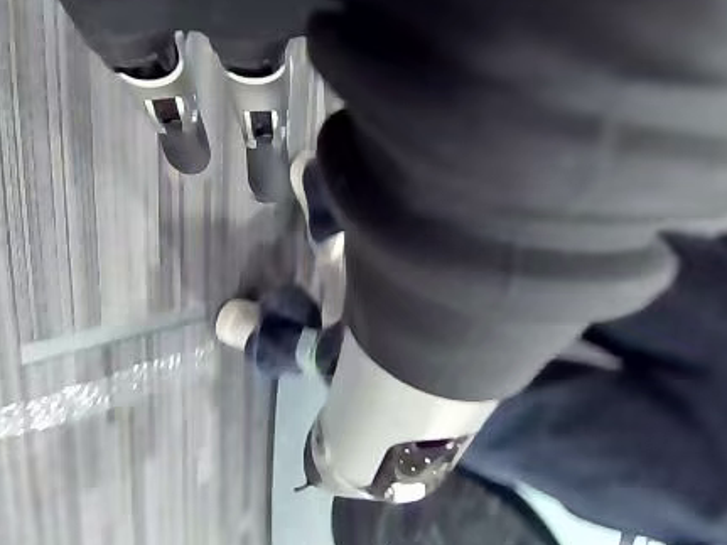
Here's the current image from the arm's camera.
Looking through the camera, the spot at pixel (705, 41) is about 7.5 centimetres away.
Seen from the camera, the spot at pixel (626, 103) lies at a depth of 8.2 centimetres.
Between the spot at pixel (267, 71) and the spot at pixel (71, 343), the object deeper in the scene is the spot at pixel (71, 343).
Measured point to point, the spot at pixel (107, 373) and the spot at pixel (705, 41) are 85.5 centimetres apart.
